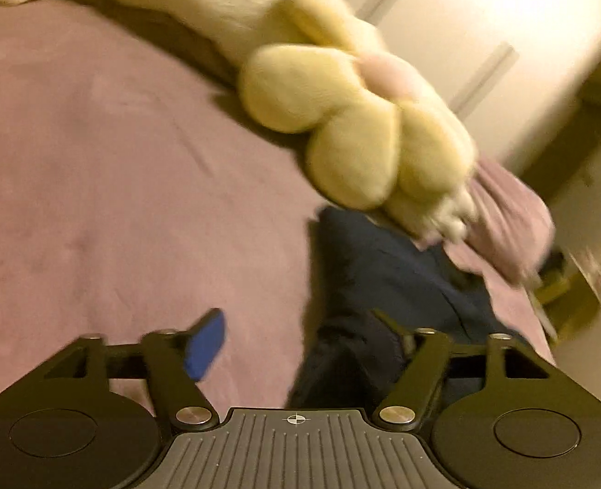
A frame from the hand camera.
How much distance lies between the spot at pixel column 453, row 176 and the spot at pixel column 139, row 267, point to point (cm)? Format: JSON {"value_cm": 50.4}
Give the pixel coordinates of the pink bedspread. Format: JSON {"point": [63, 148]}
